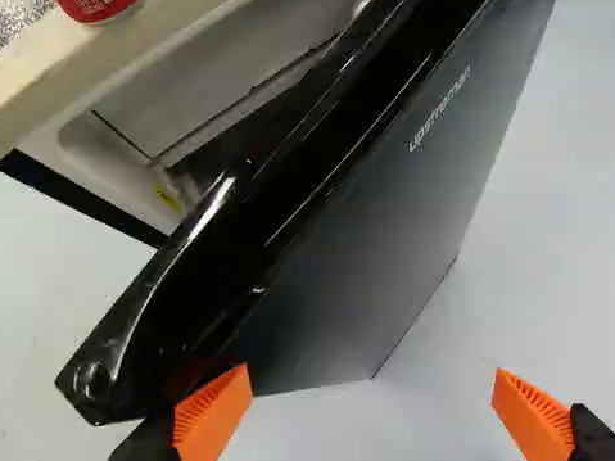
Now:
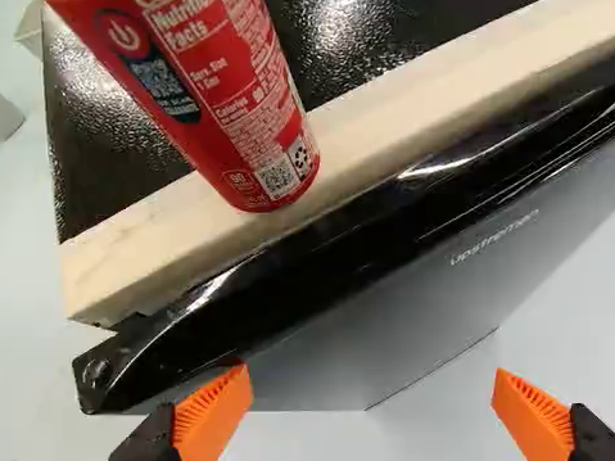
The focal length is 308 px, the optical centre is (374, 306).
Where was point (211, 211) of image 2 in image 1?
[68, 40]
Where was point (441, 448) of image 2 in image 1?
[410, 371]
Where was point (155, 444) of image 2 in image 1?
on the gripper
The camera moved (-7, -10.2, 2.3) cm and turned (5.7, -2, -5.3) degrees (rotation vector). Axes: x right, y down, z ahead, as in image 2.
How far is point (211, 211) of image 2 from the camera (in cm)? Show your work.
In image 1: (68, 40)
Lens distortion: too large to triangulate
Depth ≈ 17.1 cm
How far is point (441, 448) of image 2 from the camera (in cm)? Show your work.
In image 1: (410, 371)
Lens distortion: small
Corrected for the turn = (410, 371) rotated by (-5.7, 2, 5.3) degrees = (414, 408)
Disparity in y = 408 − 448 = -40 px
Pixels from centre = 408 − 306 = 102 px
Depth = (focal length × move down − pixels from centre × move ahead) / disparity = (308 × (-10.2) − 102 × 2.3) / (-40) = (-3141.6 − 234.6) / (-40) = -3376.2 / (-40) = 84.4 cm
